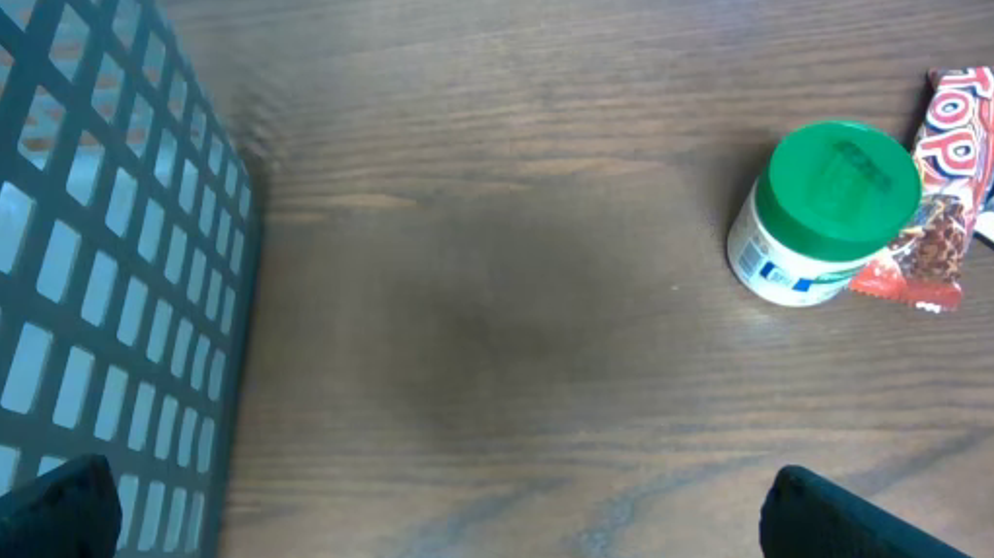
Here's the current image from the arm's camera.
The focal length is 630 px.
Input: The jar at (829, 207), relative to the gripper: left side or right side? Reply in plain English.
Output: Should be right.
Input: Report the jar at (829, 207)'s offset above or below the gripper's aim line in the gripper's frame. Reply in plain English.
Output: It's 1.0 in down in the gripper's frame.
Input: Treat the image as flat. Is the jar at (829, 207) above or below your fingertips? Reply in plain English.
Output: The jar at (829, 207) appears above the fingertips in the image.
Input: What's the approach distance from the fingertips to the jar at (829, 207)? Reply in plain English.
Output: Approx. 7.9 in.
